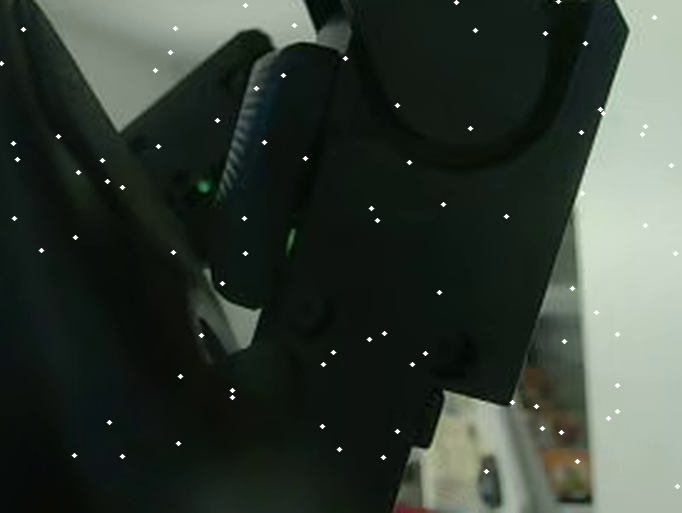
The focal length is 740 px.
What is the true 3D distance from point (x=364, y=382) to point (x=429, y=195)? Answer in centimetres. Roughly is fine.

Roughly 2 cm.

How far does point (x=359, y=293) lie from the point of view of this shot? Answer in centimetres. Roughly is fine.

It's roughly 8 cm from the lens.

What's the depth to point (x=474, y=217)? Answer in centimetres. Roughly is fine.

Its depth is about 8 cm.

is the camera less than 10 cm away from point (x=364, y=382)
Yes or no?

Yes

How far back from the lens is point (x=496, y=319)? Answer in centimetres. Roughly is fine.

It's roughly 8 cm from the lens.

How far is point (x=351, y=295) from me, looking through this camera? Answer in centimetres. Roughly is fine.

Close to 8 cm.

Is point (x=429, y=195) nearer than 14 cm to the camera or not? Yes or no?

Yes

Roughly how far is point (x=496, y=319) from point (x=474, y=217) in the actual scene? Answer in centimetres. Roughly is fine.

1 cm or so.

